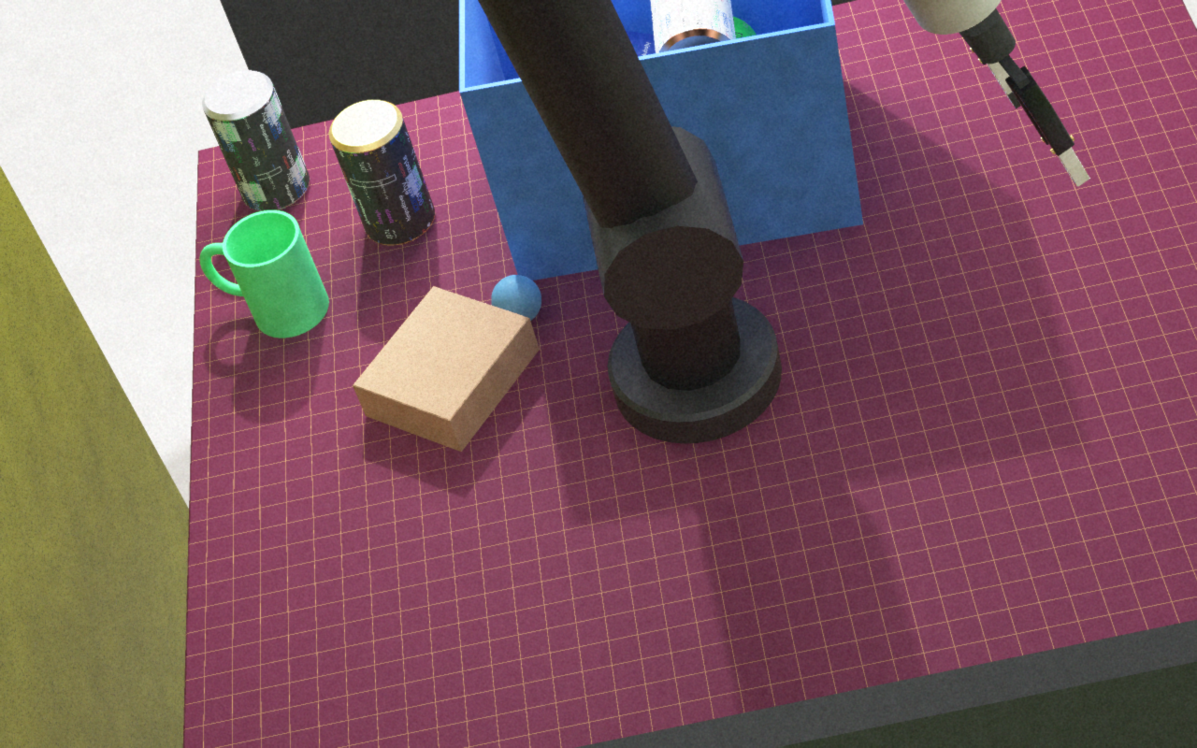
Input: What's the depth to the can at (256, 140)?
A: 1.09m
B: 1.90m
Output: B
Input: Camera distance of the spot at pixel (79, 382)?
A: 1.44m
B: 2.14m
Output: B
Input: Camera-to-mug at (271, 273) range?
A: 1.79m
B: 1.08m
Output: A
